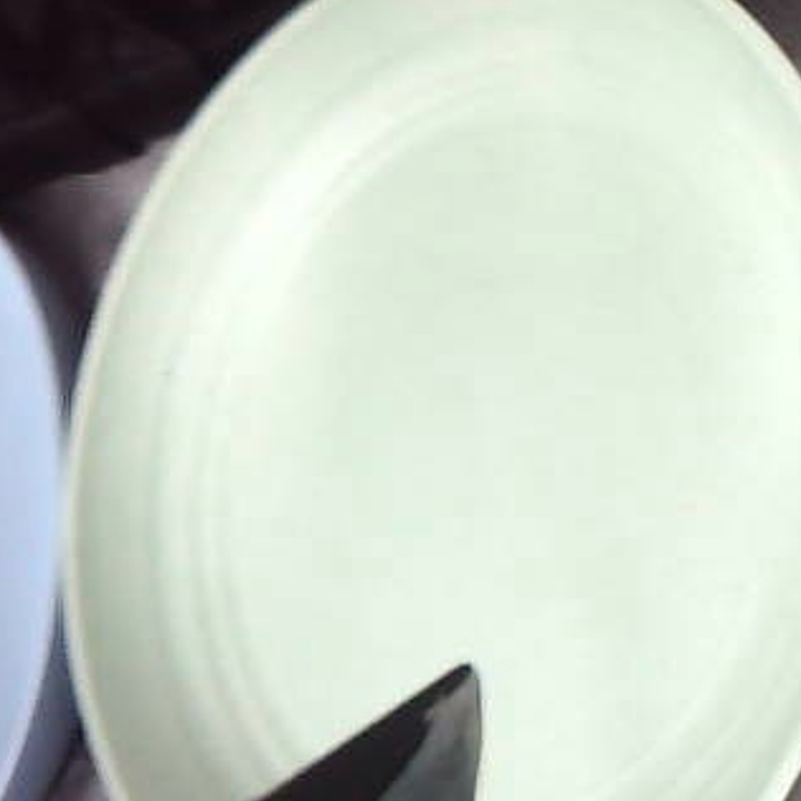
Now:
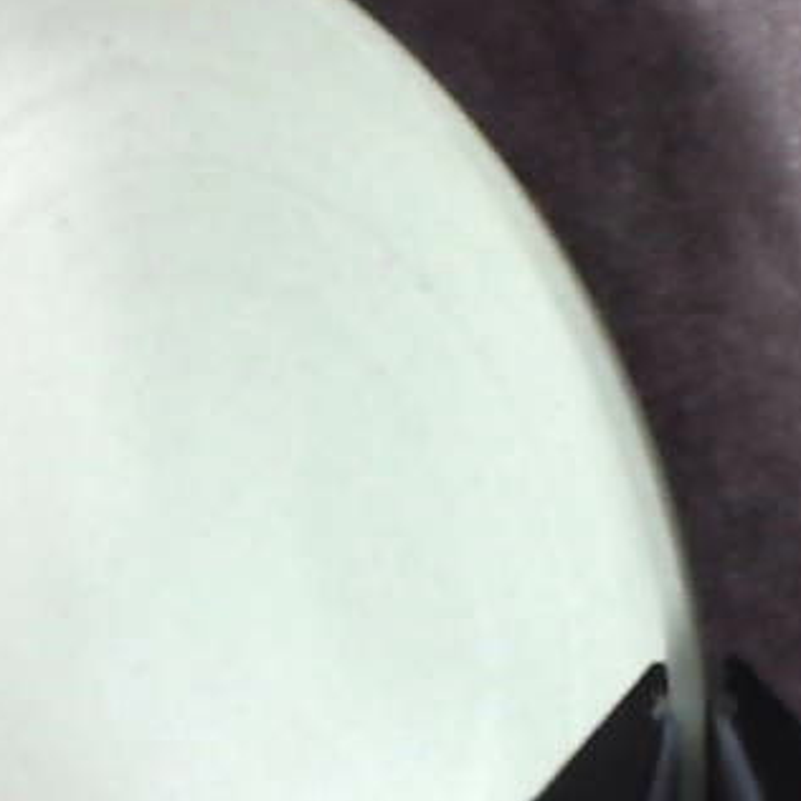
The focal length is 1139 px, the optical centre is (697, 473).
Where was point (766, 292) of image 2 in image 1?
out of view
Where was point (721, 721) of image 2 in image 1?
on the gripper
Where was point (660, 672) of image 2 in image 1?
on the gripper
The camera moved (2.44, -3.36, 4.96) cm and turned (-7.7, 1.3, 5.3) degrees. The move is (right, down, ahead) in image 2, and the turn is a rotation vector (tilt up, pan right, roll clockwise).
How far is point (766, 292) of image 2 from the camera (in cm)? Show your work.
Match in image 1: out of view, so can't triangulate
Depth ≈ 15.4 cm
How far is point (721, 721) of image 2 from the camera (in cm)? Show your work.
Match in image 1: it moves with the camera, so can't triangulate
Depth ≈ 11.3 cm
